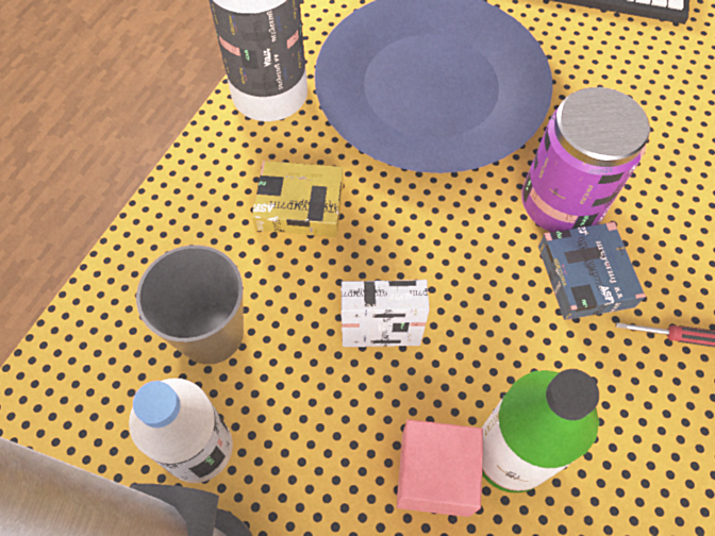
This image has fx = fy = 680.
Prompt: Is the separation between the point at (477, 380) and the camera under 27 centimeters?
Response: no

Prompt: Say whether the screwdriver at (688, 335) is located less than 30 centimeters from the camera that shot this.
Response: no

Prompt: distance camera the cube at (441, 468)
Response: 53.2 centimeters

Prompt: What is the distance between the camera and the box at (383, 313)?
Response: 56.9 centimeters

Prompt: Range to the point at (466, 42)?
Response: 80.9 centimeters

Prompt: Looking at this photo, what's the depth of the point at (109, 505)?
Response: 30.9 centimeters

Prompt: Could you work out the distance between the screwdriver at (688, 335) and the box at (383, 313)?
Response: 29.2 centimeters

Prompt: Compute the norm of the vector from the cube at (441, 468) to the point at (158, 132).
Response: 126.8 centimeters

